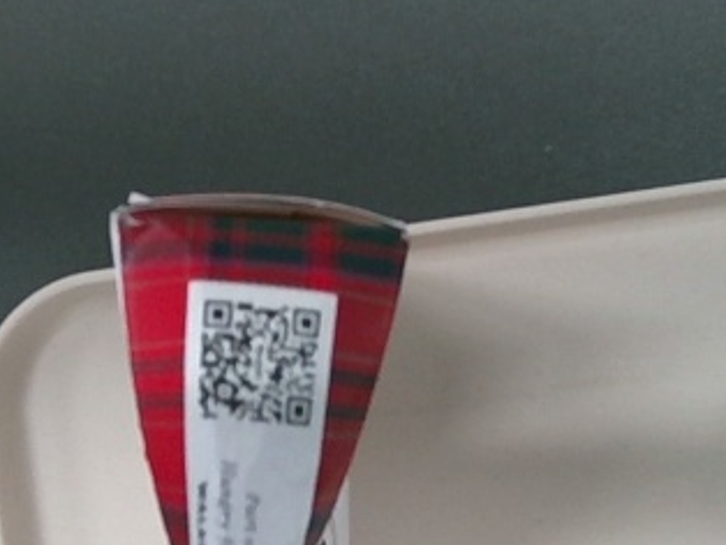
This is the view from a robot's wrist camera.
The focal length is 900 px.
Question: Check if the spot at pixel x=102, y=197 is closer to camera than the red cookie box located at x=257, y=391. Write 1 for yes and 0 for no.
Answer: 0

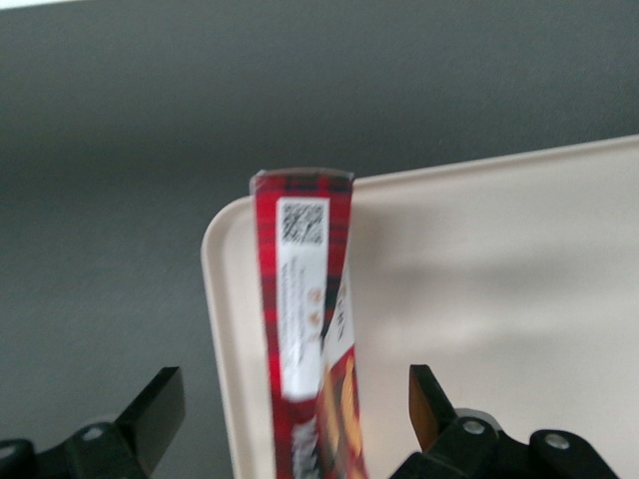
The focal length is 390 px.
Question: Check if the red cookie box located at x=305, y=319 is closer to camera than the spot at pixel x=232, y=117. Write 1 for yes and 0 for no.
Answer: 1

